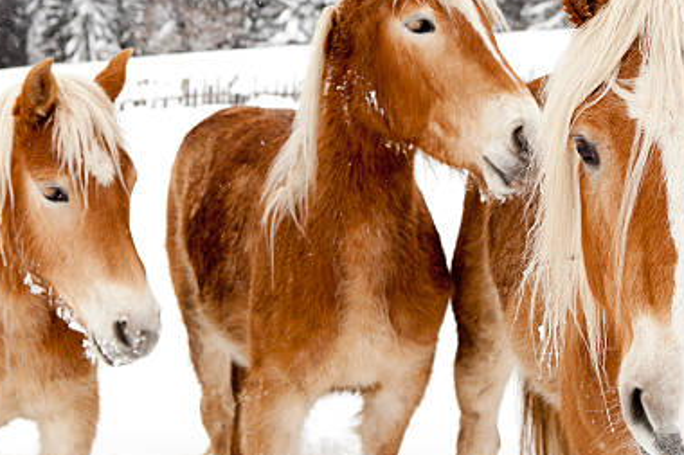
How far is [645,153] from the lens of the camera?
6.12 feet

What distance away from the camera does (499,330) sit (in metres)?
4.22

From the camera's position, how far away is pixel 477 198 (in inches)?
168

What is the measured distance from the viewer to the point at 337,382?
12.3 feet

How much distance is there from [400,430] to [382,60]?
170 centimetres

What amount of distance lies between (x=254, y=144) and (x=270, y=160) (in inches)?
12.3

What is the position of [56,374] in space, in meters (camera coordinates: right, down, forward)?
(-1.18, 0.62, 3.75)

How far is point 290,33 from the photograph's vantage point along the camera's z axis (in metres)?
34.2

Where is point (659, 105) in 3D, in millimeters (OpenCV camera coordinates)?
(703, -271, 1895)

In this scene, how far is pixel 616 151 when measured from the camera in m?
1.98

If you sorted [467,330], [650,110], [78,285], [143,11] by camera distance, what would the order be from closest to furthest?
[650,110] < [78,285] < [467,330] < [143,11]

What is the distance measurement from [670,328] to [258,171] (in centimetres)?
305

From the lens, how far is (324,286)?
3.67m

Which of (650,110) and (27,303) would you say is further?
(27,303)

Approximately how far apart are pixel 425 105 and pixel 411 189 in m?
0.57

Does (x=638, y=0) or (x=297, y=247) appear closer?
(x=638, y=0)

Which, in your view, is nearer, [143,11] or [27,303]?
[27,303]

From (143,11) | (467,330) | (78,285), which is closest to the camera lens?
(78,285)

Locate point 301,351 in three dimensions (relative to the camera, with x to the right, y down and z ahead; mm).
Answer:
(-166, 516, 3664)

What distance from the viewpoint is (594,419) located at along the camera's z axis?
2.52 m

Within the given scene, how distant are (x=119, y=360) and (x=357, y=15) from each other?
65.7 inches

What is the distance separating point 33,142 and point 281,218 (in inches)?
40.9

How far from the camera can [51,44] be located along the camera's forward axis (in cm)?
4234
